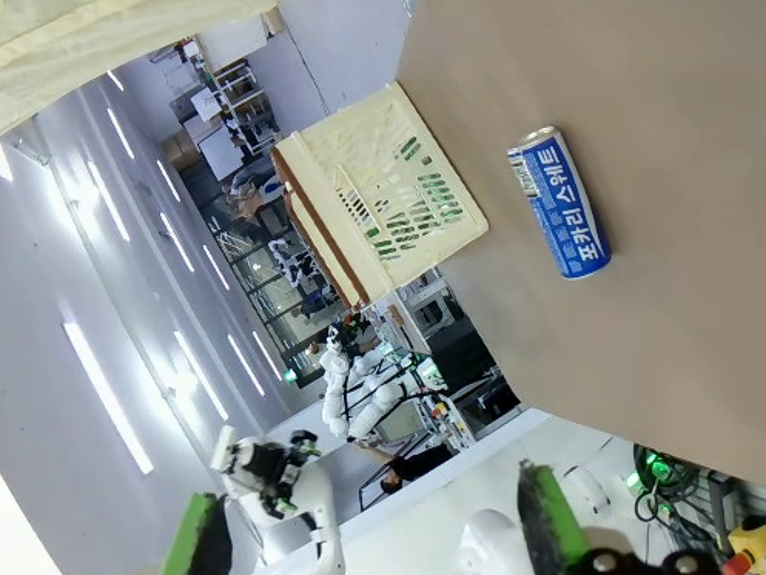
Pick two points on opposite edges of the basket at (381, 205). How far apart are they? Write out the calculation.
Real span ≈ 24.8 cm
Edges: (328, 119), (422, 271)
Apparent span = √((422 - 328)² + (271 - 119)²) = 179 px
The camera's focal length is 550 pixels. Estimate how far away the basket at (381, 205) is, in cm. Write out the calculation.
Distance = focal length · real span / apparent span = 550 · 24.8 / 179 = 76.2 cm
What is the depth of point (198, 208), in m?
5.765
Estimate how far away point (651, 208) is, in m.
0.398
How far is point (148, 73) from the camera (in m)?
5.454
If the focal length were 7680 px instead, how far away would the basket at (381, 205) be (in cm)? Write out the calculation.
Distance = focal length · real span / apparent span = 7680 · 24.8 / 179 = 1064.0 cm
